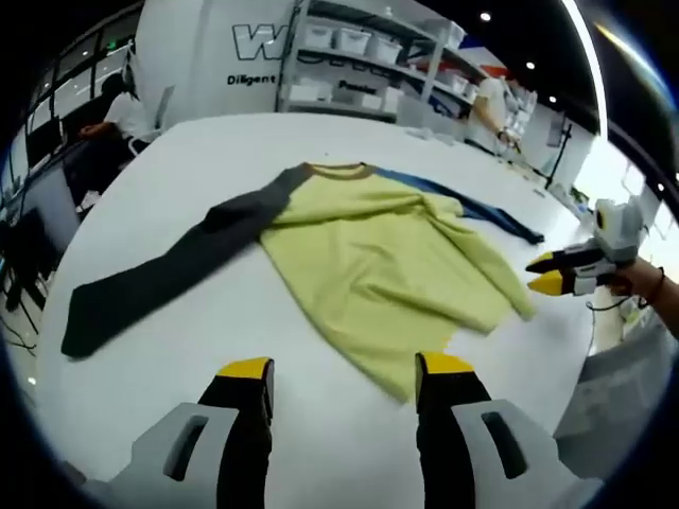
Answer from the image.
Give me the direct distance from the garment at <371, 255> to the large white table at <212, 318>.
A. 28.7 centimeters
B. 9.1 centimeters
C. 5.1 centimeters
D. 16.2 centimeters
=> D. 16.2 centimeters
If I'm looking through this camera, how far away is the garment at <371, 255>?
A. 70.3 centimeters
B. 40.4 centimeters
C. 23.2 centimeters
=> C. 23.2 centimeters
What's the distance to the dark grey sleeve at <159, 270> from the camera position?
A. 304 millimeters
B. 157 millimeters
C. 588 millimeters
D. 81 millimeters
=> B. 157 millimeters
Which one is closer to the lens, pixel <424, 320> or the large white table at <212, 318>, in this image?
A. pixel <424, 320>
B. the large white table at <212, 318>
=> B. the large white table at <212, 318>
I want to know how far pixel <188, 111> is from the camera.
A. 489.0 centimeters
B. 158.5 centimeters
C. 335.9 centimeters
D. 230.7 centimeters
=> B. 158.5 centimeters
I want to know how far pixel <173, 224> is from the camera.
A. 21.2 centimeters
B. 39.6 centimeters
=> A. 21.2 centimeters
